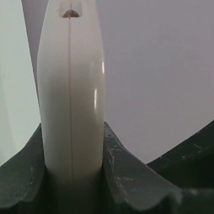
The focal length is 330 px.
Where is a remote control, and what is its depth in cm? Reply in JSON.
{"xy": [71, 124], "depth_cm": 8.4}
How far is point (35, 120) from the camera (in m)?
0.691
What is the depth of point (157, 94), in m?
0.738
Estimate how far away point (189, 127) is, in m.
0.737
